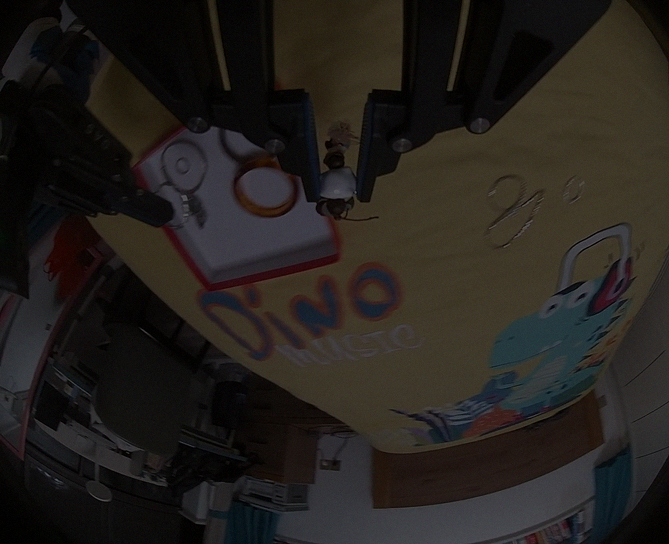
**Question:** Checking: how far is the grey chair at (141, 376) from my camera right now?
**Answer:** 67.7 centimetres

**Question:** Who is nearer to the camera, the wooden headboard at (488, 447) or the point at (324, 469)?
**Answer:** the wooden headboard at (488, 447)

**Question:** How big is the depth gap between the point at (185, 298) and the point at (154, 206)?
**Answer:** 27.2 centimetres

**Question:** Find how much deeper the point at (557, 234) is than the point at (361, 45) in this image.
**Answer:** 10.8 centimetres

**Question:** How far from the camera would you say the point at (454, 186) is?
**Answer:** 25.7 centimetres

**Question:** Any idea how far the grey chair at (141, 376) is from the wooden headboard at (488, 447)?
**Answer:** 182.1 centimetres

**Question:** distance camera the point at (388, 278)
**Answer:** 35.1 centimetres

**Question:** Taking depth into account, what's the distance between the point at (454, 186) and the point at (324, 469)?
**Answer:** 199.9 centimetres

